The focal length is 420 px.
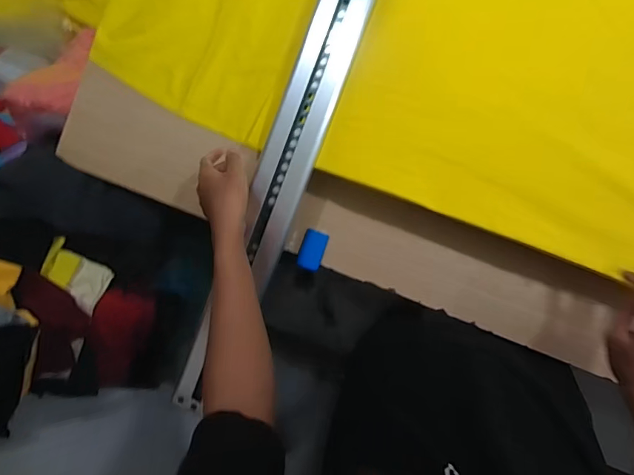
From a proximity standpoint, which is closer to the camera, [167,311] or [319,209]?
[319,209]

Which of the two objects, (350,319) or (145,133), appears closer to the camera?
(145,133)

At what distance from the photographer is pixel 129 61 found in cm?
78.2

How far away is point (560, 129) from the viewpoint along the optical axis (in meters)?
0.622

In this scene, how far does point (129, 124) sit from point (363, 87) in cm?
43.8

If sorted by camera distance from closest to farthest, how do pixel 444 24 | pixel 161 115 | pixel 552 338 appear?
pixel 444 24
pixel 552 338
pixel 161 115

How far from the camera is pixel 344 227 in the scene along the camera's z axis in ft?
2.446

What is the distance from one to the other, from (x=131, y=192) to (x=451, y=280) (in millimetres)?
613

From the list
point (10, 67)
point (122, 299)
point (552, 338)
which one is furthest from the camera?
point (10, 67)

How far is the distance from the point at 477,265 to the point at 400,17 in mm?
418

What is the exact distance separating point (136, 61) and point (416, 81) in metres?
0.511

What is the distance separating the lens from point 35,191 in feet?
2.591

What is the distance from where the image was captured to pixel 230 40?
0.767m

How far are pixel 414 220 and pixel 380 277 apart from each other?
11.7 cm

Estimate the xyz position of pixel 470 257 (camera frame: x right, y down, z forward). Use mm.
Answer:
(266, 34, 720)

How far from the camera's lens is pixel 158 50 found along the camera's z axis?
0.779m

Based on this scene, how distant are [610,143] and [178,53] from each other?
732 mm

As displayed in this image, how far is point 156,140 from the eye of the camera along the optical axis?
78.4 cm

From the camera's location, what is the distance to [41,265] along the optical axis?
0.762 m

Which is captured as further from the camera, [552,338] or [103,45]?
[103,45]

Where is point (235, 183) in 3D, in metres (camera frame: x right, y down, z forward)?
(-0.115, -0.076, 0.604)

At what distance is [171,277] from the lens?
96.4 cm

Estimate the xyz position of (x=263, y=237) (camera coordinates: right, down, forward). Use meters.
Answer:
(-0.086, 0.001, 0.684)
